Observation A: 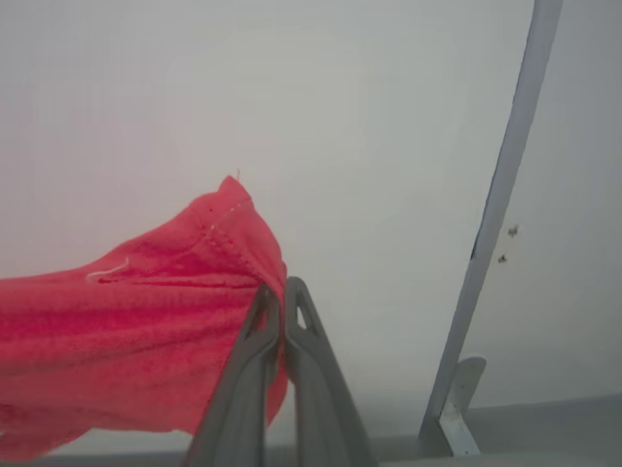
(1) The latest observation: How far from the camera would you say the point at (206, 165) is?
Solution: 242 mm
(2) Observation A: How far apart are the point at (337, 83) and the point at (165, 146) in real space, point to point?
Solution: 135 mm
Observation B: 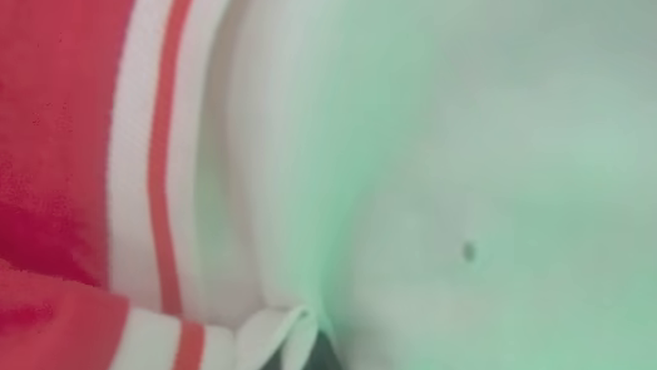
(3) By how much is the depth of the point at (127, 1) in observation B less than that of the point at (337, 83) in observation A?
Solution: 148 mm
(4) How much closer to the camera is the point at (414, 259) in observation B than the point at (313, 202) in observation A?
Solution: 188 mm
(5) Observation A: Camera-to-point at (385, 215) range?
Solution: 288 mm
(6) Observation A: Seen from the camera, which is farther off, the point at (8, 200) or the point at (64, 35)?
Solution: The point at (8, 200)
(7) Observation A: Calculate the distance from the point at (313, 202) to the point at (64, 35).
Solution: 216 mm
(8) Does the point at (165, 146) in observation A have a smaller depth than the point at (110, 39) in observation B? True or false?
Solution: False
